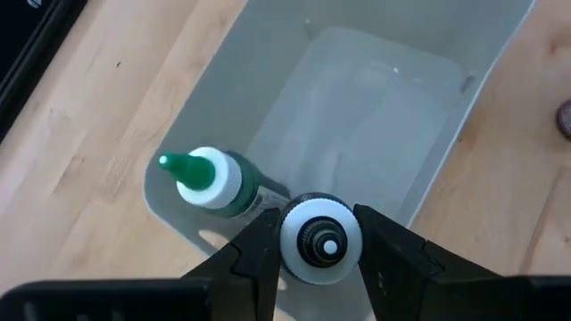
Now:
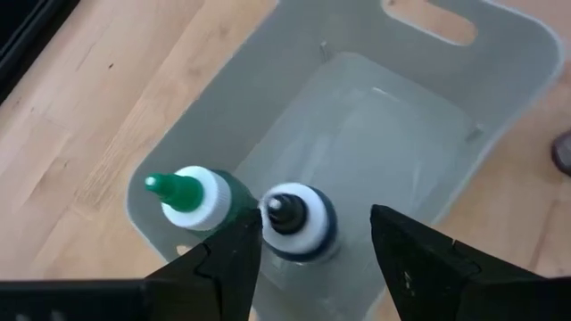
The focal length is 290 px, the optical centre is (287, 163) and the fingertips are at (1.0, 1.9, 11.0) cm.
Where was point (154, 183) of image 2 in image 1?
[167, 161]
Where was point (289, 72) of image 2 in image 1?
[282, 53]
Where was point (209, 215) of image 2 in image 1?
[221, 193]
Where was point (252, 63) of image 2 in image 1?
[245, 47]
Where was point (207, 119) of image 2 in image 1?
[209, 104]
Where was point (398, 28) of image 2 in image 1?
out of view
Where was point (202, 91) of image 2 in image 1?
[201, 76]
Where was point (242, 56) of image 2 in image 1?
[234, 41]
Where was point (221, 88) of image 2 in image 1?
[218, 73]
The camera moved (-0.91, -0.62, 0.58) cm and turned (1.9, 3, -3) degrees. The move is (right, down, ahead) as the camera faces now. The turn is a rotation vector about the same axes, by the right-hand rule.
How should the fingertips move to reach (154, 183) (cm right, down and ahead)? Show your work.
Same point in image 1: (167, 161)
Lens distortion: small
With the camera's turn undone = (167, 161) rotated by (-1.9, -3, 3) degrees = (149, 164)
Disparity in y = 164 - 183 = -19 px
Pixels from centre = 164 - 163 = 1 px
Depth = (focal length * move down - pixels from centre * move ahead) / disparity = (290 * (-0.62) - 1 * 0.58) / (-19) = (-179.8 - 0.58) / (-19) = -180.38 / (-19) = 9.5 cm
Right of the camera = (x - centre x) * depth / focal length = (154 - 287) * 9.5 / 290 = -4.4 cm
Down from the camera = (y - centre y) * depth / focal length = (183 - 163) * 9.5 / 290 = 0.7 cm
Offset = (right, down, depth) - fingertips = (-4.4, 0.7, 9.5) - (1.0, 1.9, 11.0) = (-5.4, -1.2, -1.5) cm
Is that point where the fingertips would close? no
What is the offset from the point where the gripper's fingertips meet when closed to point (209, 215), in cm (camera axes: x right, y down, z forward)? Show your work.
Same point in image 1: (221, 193)
Lens distortion: small
With the camera's turn undone = (221, 193) rotated by (-1.9, -3, 3) degrees = (203, 199)
Disparity in y = 199 - 215 = -16 px
Pixels from centre = 199 - 163 = 36 px
Depth = (focal length * move down - pixels from centre * move ahead) / disparity = (290 * (-0.62) - 36 * 0.58) / (-16) = (-179.8 - 20.88) / (-16) = -200.68 / (-16) = 12.5 cm
Right of the camera = (x - centre x) * depth / focal length = (209 - 287) * 12.5 / 290 = -3.4 cm
Down from the camera = (y - centre y) * depth / focal length = (215 - 163) * 12.5 / 290 = 2.2 cm
Offset = (right, down, depth) - fingertips = (-3.4, 2.2, 12.5) - (1.0, 1.9, 11.0) = (-4.4, 0.3, 1.5) cm
Is that point where the fingertips would close? maybe
